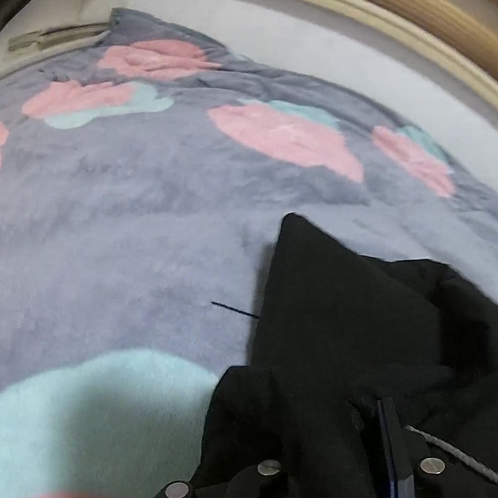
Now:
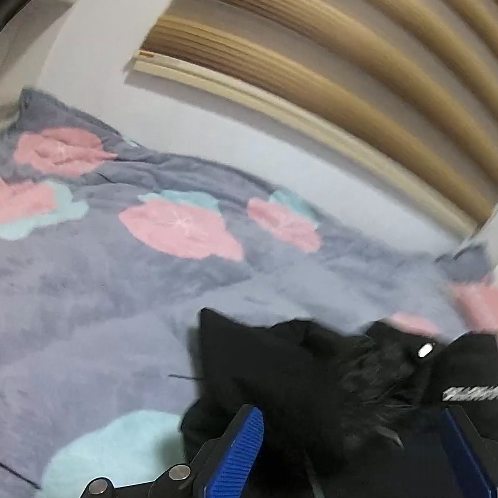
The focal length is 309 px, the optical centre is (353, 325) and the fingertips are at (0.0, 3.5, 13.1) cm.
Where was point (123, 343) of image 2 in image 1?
[157, 248]
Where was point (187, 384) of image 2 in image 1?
[237, 322]
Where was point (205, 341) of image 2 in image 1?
[280, 260]
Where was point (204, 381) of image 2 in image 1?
[259, 322]
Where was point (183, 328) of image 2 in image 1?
[257, 242]
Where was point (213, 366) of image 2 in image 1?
[286, 303]
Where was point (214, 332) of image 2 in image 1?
[299, 251]
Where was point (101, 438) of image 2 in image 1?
[69, 381]
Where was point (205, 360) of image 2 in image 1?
[271, 290]
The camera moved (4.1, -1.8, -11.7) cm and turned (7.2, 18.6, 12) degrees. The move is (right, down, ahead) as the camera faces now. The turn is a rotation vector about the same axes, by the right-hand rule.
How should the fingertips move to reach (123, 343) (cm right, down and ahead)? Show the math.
Match in image 1: (157, 248)
Lens distortion: too large to triangulate
Estimated depth ~ 23.7 cm
Right of the camera ~ -22.3 cm
Down from the camera ~ 1.8 cm
From the fingertips = (right, down, depth) - fingertips = (-22.3, 1.8, 23.7) - (0.0, 3.5, 13.1) = (-22.3, -1.7, 10.6) cm
Between the fingers? no
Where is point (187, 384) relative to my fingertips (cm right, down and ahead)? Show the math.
Match in image 1: (237, 322)
Lens distortion: too large to triangulate
Estimated depth ~ 25.6 cm
Right of the camera ~ -15.6 cm
Down from the camera ~ 5.6 cm
From the fingertips = (right, down, depth) - fingertips = (-15.6, 5.6, 25.6) - (0.0, 3.5, 13.1) = (-15.6, 2.1, 12.5) cm
Between the fingers? no
